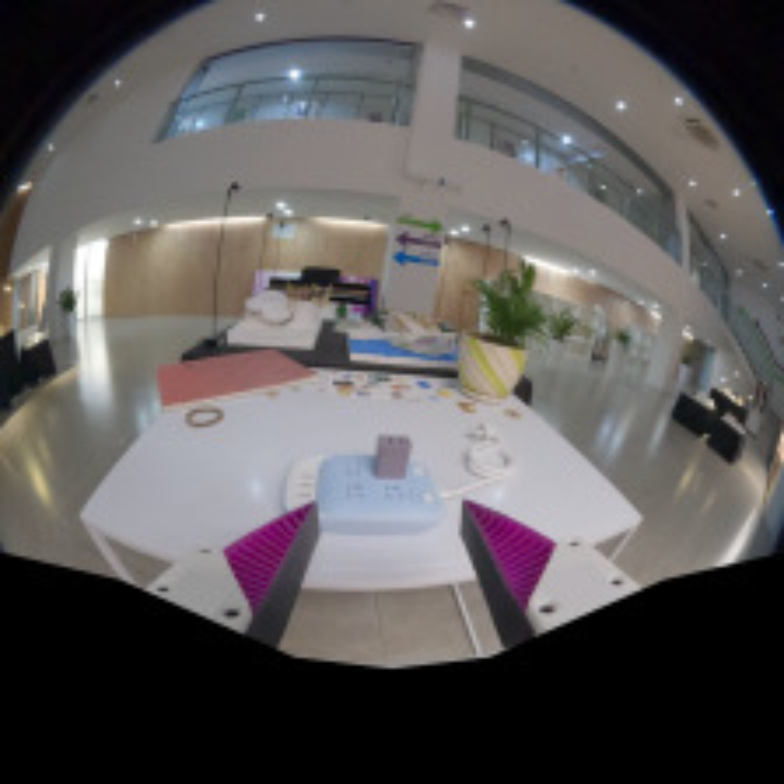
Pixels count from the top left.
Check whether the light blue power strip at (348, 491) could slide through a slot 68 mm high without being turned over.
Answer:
Yes
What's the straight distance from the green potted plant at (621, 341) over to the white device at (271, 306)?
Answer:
6864 mm
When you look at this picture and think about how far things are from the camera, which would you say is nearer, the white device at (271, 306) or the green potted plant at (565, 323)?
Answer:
The white device
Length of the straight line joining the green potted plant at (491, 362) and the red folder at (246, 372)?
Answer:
580 mm
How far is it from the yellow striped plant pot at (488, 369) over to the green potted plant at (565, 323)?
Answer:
4958 mm
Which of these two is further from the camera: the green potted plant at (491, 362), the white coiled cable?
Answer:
The green potted plant
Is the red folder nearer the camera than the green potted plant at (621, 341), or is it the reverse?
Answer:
The red folder
